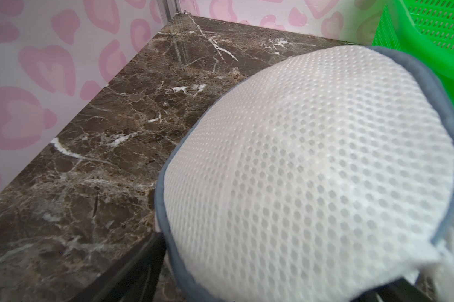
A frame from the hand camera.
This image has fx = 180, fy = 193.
To be in line with the green plastic basket seen at (451, 17), the fingertips should slide 29.1 cm to the right.
Counting only the direction the gripper points, the green plastic basket seen at (451, 17) is ahead of the jaw tips by 24.9 cm.
In this camera frame, the fingers aim at the green plastic basket seen at (451, 17) once they move up.
